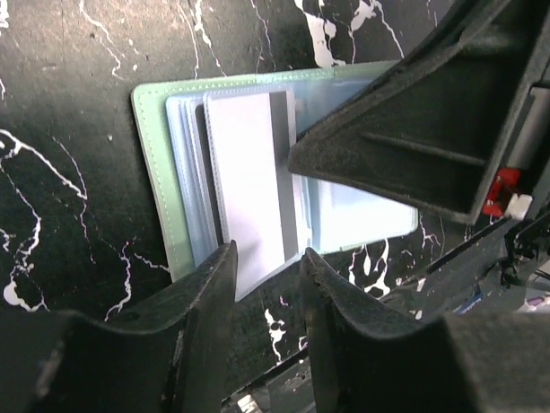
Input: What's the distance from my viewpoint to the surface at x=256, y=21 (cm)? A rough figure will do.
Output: around 16 centimeters
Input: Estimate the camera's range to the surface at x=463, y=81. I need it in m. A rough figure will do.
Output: around 0.13 meters
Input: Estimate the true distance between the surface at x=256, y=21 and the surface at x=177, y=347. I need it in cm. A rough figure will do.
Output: around 15 centimeters
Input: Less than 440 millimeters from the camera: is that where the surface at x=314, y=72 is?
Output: yes
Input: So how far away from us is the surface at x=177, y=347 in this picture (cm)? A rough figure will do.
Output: around 6 centimeters
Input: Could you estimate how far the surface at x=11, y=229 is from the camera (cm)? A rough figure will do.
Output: around 13 centimeters
